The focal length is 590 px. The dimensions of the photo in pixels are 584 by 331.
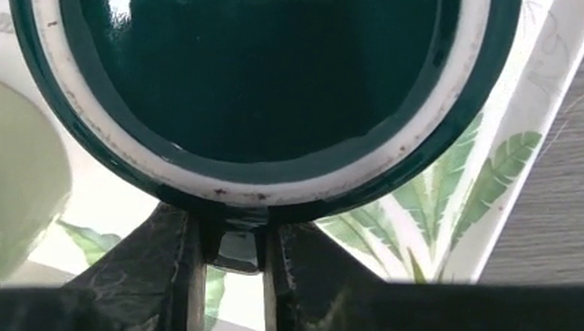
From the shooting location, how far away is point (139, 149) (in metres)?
0.10

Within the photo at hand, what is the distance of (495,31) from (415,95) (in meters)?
0.02

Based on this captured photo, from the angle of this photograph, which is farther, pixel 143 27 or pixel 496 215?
pixel 496 215

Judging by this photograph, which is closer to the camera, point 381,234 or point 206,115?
point 206,115

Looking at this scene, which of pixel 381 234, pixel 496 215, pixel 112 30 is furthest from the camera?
pixel 381 234

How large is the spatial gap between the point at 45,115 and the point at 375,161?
0.628 ft

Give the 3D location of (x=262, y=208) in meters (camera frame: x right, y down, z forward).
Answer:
(-0.005, 0.007, 0.104)

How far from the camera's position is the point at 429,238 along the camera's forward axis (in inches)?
10.12

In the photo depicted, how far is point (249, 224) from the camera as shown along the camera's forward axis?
106mm

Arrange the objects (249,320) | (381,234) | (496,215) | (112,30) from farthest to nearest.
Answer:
(249,320) → (381,234) → (496,215) → (112,30)

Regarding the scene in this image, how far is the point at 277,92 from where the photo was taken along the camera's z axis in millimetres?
99

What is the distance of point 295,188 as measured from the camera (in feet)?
0.33

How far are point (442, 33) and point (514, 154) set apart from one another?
0.486 feet

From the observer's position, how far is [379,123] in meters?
0.10

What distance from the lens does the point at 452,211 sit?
0.824 ft

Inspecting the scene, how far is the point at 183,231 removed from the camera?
0.10 meters

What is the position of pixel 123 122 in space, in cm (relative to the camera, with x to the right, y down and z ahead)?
(-2.9, -0.7, 9.8)

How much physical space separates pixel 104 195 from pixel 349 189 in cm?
18.6

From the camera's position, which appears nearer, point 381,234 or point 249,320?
point 381,234

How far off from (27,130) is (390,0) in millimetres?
188

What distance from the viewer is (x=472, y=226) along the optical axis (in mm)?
247

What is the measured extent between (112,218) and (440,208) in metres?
0.14

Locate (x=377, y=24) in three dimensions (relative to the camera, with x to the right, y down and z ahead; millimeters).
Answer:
(14, -23, 94)
